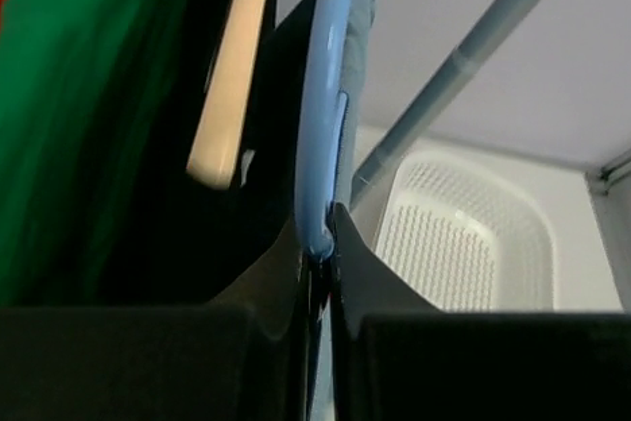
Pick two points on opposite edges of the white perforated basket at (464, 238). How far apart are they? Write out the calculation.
True size ≈ 22.6 cm
Edge pixels: (379, 231), (548, 231)
Size in the image = 548 - 379 = 169 px
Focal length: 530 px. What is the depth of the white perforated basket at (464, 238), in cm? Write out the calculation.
Distance from the camera = focal length * true size / size in the image = 530 * 22.6 / 169 = 70.9 cm
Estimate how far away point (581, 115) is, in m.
0.815
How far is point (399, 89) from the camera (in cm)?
74.4
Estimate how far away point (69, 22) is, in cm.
20.1
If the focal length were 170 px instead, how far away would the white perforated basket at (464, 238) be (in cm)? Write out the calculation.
Distance from the camera = focal length * true size / size in the image = 170 * 22.6 / 169 = 22.7 cm
